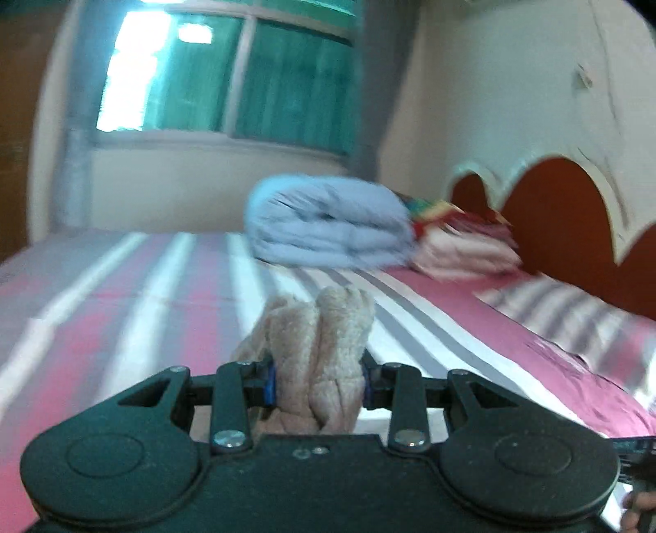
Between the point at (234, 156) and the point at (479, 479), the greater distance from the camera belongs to the point at (234, 156).
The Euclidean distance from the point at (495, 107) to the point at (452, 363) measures 146 centimetres.
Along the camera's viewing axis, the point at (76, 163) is 100 centimetres out.
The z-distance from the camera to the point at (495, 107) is 122 centimetres.
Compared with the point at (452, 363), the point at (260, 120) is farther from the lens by 110 centimetres.
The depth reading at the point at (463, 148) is 148 centimetres.
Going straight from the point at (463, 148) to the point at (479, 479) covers 180 centimetres.
